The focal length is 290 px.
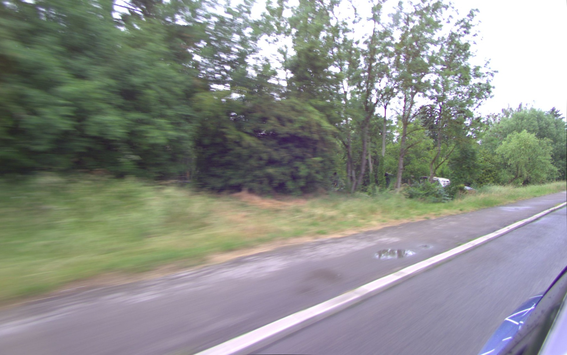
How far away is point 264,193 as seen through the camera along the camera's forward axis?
33.7 feet

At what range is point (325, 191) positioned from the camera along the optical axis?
13698mm

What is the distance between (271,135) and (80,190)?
5.95 meters

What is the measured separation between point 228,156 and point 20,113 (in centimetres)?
542

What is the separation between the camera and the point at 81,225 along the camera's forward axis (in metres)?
5.56

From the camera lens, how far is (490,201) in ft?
47.1

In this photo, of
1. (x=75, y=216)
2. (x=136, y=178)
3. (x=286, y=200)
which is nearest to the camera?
(x=75, y=216)

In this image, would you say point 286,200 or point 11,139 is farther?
point 286,200

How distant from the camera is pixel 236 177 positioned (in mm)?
10267

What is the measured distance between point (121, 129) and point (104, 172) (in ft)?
3.91

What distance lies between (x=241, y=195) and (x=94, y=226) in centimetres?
492

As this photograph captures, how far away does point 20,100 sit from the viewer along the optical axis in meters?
6.58

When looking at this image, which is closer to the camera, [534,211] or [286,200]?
[286,200]

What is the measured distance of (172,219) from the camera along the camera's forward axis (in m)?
5.97

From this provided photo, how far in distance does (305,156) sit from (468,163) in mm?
15965

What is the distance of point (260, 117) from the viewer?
1003cm

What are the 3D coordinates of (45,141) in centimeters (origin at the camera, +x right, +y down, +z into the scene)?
(-503, -66, 629)

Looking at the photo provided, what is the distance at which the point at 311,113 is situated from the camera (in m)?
9.95

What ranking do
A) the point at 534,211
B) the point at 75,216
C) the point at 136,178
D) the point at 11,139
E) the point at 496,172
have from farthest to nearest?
the point at 496,172, the point at 534,211, the point at 136,178, the point at 11,139, the point at 75,216

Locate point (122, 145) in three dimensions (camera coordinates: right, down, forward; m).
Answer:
(-4.18, -0.73, 7.80)

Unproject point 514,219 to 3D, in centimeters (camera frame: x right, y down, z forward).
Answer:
(768, 143, 958)

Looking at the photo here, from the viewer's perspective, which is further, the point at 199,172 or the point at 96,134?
the point at 199,172

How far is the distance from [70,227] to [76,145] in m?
2.94
